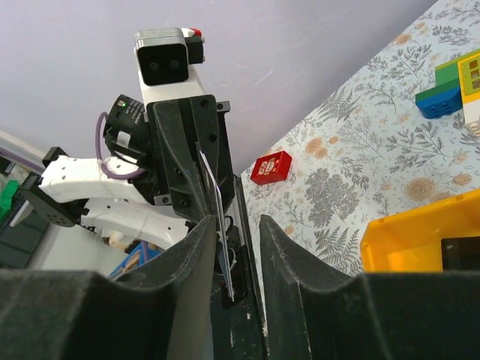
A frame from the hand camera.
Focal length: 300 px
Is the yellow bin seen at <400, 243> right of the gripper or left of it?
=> Right
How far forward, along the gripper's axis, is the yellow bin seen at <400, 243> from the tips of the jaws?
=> 11.5 cm
